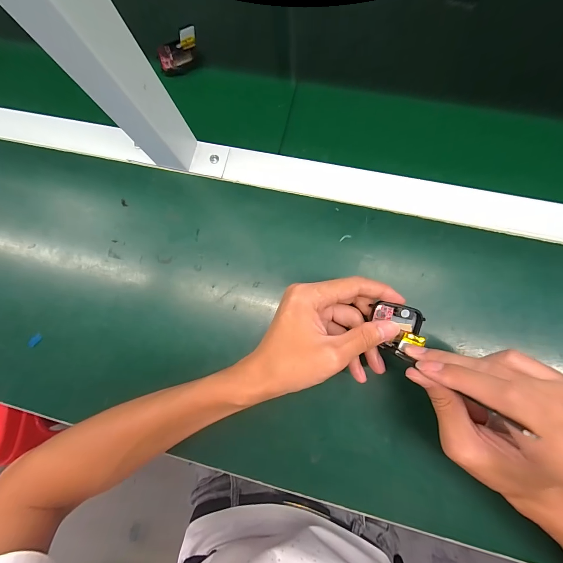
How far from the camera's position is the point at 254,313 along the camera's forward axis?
11.87 inches

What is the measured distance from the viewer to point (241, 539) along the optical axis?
0.370 meters

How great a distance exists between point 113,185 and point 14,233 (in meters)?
0.132

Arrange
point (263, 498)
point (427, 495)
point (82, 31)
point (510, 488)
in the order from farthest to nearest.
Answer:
point (263, 498) → point (427, 495) → point (510, 488) → point (82, 31)

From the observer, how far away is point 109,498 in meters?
0.933

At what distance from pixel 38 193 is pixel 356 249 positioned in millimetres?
369

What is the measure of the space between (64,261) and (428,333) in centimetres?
40.5

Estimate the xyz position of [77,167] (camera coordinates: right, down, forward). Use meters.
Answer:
(-0.236, -0.132, 0.326)

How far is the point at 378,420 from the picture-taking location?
0.278 meters

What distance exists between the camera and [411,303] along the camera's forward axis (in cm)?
29.0

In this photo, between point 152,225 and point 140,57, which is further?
point 152,225

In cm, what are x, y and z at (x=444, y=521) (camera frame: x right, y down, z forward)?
(15.2, 22.5, 26.3)

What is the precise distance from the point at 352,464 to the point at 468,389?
0.516ft

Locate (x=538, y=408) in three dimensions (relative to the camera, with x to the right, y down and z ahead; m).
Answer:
(0.148, 0.073, 0.161)

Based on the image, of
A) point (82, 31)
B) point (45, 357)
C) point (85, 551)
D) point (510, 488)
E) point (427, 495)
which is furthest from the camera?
point (85, 551)

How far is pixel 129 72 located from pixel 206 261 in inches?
6.68

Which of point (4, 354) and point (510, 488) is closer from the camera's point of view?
point (510, 488)

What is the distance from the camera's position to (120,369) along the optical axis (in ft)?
0.997

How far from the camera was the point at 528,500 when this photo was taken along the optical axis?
0.204 meters

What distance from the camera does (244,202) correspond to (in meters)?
0.313

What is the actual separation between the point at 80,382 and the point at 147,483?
95.9 cm

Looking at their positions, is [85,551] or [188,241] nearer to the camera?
[188,241]

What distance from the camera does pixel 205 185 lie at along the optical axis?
0.321 m
